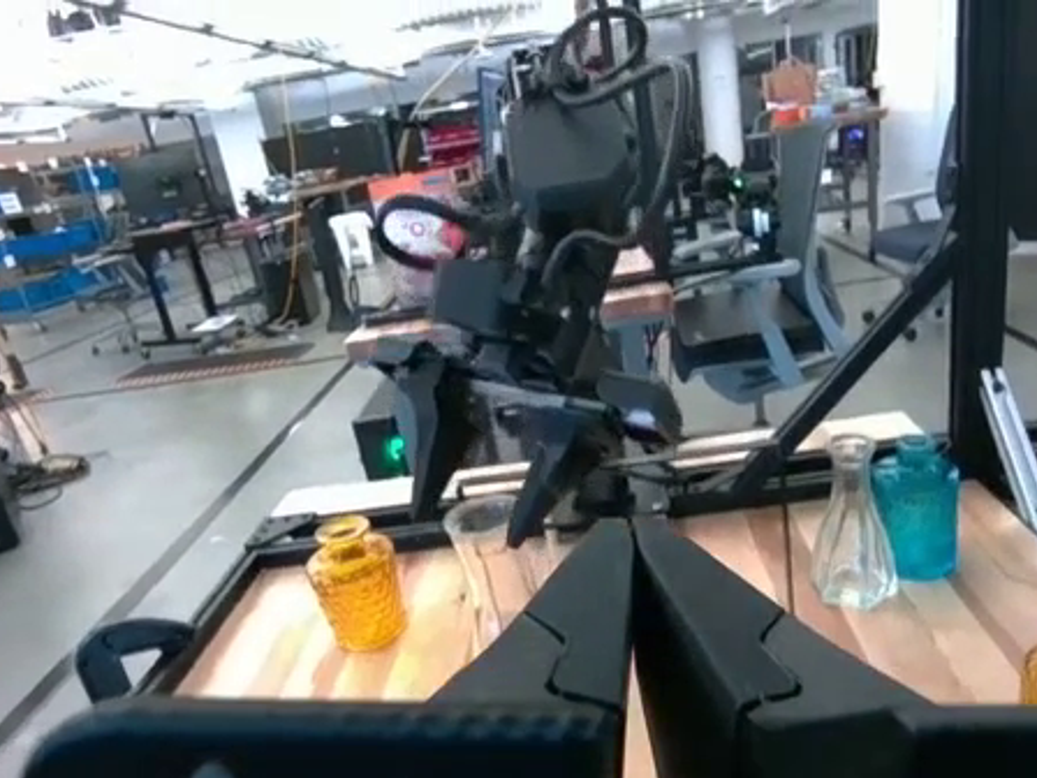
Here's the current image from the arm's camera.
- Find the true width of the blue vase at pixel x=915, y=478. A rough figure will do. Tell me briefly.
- 6 cm, roughly.
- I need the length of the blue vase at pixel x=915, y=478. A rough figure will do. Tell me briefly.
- Somewhere around 11 cm.
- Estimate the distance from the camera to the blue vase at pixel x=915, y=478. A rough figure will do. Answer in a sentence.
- It's 58 cm away.
